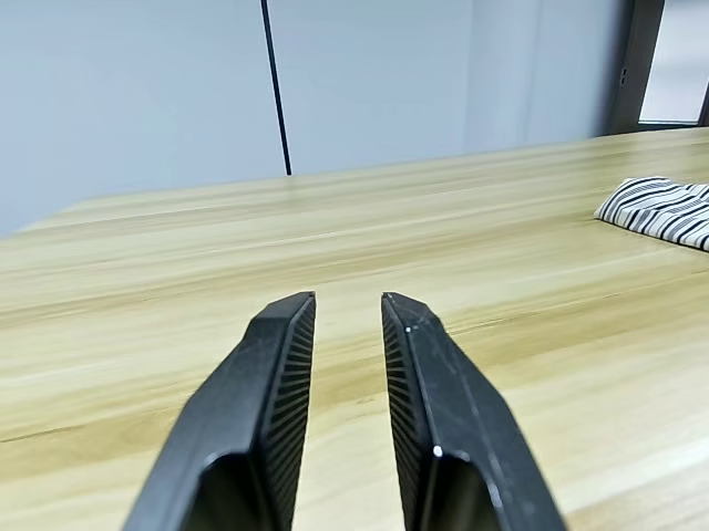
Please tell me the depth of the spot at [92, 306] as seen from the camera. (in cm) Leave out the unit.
30.3
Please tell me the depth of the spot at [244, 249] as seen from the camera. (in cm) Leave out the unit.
40.3
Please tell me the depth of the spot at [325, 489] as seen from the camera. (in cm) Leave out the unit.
14.3
